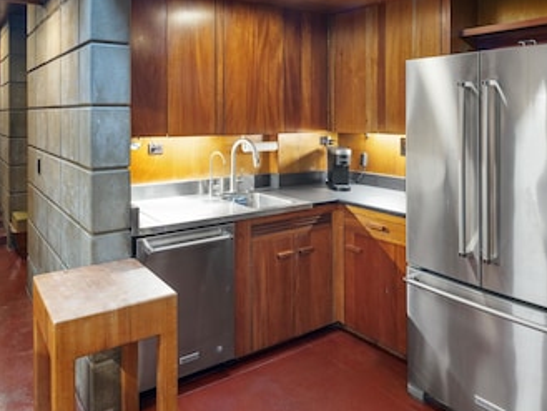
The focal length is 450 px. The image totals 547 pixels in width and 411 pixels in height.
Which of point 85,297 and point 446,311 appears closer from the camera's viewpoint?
point 85,297

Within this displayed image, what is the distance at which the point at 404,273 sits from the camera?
9.71 ft

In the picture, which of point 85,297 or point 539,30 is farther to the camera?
point 539,30

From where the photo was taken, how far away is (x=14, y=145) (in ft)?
15.6

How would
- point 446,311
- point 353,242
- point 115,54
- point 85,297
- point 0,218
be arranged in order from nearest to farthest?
point 85,297, point 115,54, point 446,311, point 353,242, point 0,218

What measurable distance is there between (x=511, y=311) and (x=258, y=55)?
209 centimetres

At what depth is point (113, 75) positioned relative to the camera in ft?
6.94

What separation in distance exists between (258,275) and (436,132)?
1295 mm

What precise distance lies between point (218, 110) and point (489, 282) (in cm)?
178

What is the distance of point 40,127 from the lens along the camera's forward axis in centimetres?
297

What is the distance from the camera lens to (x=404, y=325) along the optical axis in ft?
9.94

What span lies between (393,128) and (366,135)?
58 cm

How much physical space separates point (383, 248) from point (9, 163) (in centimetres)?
426

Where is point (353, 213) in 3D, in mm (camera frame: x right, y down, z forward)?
(504, 36, 3205)

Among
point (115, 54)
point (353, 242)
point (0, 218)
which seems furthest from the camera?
point (0, 218)

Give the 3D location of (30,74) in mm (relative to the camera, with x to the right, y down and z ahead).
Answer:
(-1947, -1054, 3243)

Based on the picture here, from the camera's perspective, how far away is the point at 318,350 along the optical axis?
317 cm

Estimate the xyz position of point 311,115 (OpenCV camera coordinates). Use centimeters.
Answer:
(27, -71, 354)

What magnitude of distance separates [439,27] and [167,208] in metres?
2.06

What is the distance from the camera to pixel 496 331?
238 centimetres

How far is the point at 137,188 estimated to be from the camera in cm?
299

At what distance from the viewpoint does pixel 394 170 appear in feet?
12.3

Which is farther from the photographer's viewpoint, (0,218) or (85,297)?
(0,218)
